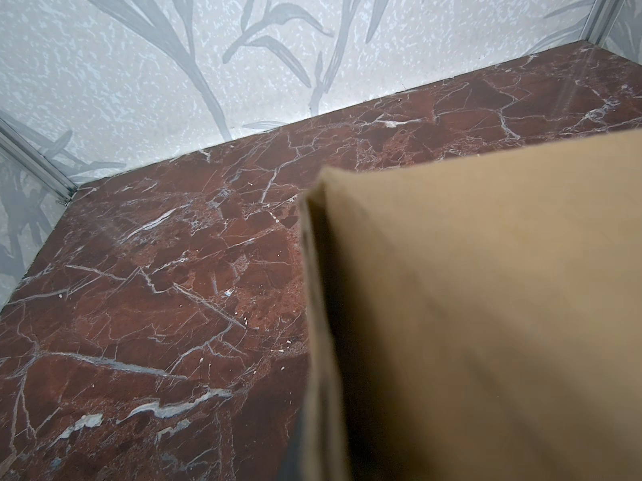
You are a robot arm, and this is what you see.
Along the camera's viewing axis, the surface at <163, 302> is 0.373 m out.
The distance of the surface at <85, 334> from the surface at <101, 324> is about 0.020 m.
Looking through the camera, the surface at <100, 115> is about 0.561 m away.
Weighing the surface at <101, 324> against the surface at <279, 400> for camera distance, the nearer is the surface at <279, 400>.
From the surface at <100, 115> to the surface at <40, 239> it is 0.273 m.
